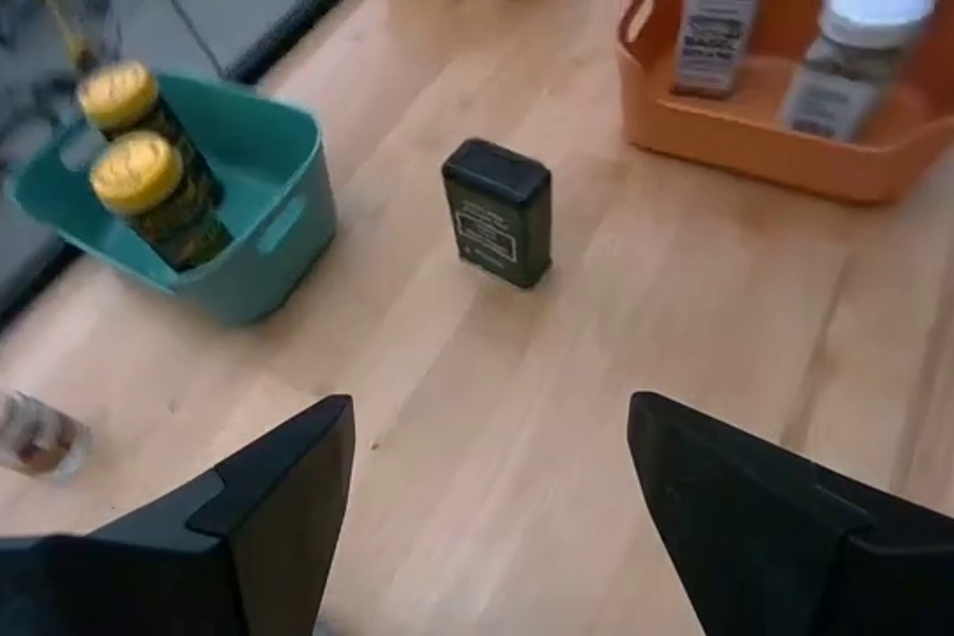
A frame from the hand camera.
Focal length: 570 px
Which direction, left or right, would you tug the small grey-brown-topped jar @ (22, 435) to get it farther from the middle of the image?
left
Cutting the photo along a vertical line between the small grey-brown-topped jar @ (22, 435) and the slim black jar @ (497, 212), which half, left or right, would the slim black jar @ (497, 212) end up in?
right
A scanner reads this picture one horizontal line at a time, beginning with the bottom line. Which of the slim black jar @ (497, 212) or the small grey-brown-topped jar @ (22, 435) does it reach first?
the small grey-brown-topped jar
